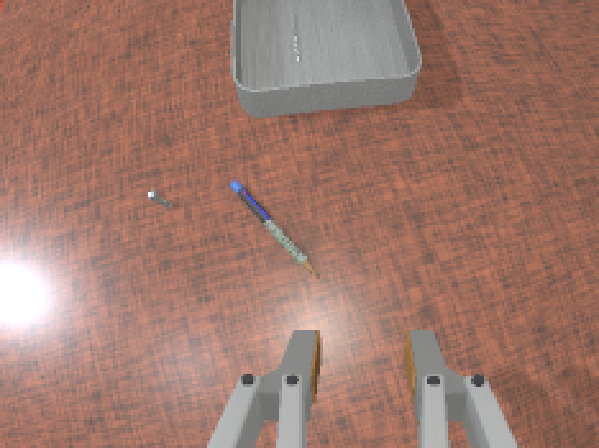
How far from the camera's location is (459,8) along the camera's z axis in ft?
1.148

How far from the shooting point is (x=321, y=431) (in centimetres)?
24.7

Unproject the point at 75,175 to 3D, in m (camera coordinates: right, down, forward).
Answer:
(-0.182, -0.042, 0.318)

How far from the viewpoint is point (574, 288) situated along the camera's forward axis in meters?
0.263

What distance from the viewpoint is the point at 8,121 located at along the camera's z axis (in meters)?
0.345

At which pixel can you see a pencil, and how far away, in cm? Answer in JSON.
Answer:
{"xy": [272, 226], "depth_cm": 28.4}

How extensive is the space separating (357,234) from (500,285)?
0.105m

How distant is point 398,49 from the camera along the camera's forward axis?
0.331 metres

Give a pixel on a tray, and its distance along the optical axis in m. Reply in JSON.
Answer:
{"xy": [331, 37], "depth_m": 0.339}

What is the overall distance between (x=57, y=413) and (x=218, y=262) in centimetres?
16.7

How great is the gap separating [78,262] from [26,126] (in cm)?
15.4

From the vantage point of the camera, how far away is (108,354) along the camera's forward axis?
0.889 ft

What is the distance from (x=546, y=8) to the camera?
1.151ft

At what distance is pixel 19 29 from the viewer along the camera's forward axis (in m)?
0.389

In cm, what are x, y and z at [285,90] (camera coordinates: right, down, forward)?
(-1.1, -9.2, 29.0)
